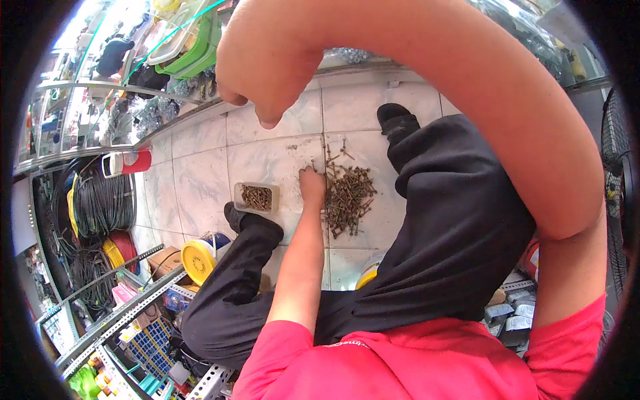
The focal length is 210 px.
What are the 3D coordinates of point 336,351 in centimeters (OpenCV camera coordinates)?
(1.4, 19.2, 21.4)

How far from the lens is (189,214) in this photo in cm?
86.3

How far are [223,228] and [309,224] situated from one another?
0.529 meters

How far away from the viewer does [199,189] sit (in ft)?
2.667

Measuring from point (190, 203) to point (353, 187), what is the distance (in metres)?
0.781

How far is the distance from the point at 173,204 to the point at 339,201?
0.891 metres

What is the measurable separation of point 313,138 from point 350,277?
52.1 cm

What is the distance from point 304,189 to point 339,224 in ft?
0.605

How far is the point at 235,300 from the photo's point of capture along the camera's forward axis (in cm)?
38.5

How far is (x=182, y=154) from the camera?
802 millimetres

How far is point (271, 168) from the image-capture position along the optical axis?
28.18 inches

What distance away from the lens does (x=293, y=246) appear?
424 millimetres

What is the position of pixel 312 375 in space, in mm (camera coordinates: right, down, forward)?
(-15, 197, 171)

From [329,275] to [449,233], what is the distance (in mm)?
628

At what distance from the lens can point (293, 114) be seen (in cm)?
65.6

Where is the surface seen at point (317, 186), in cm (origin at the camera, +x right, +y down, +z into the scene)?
(-2.4, -4.5, 56.8)

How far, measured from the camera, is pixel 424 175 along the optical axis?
218mm

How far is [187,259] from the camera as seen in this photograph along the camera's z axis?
68.3cm
